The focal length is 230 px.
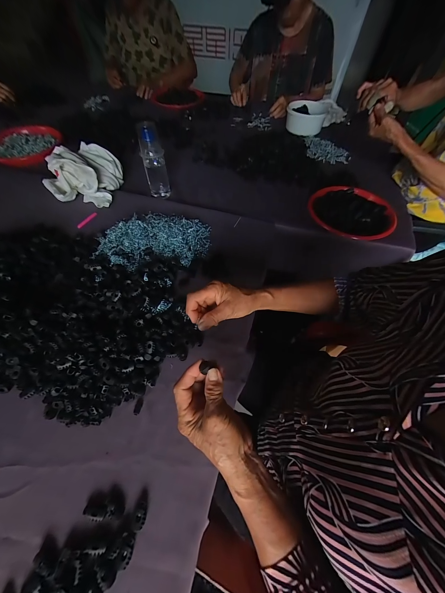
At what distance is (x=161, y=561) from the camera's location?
0.899 feet

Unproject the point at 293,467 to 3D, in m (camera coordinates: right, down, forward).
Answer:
(0.091, 0.222, 0.295)

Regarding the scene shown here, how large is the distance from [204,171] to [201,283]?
1.597 ft

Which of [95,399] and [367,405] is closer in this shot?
[367,405]

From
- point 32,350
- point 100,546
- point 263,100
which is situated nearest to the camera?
point 100,546

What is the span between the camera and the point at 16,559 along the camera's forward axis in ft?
0.89

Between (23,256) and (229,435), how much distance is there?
538 mm

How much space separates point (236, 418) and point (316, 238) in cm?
52.6

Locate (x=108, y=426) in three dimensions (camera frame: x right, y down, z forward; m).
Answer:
(-0.174, 0.198, 0.347)

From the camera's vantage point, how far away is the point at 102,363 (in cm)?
36.1

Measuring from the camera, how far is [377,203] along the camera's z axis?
671 millimetres

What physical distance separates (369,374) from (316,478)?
11.3 cm

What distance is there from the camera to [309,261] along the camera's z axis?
0.69 metres

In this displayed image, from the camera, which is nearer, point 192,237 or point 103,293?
point 103,293

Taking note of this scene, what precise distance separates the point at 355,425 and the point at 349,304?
8.82 inches

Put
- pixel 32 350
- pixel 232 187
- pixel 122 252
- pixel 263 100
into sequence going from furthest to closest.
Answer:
1. pixel 263 100
2. pixel 232 187
3. pixel 122 252
4. pixel 32 350

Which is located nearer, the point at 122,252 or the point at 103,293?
the point at 103,293

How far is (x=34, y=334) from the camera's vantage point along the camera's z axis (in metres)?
0.39

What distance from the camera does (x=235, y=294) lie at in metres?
0.35

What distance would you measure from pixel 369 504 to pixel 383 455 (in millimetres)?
37

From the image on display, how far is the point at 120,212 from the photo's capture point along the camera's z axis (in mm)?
647

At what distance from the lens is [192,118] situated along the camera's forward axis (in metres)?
1.03

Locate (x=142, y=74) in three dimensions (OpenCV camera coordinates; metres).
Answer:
(-0.459, -1.276, 1.307)
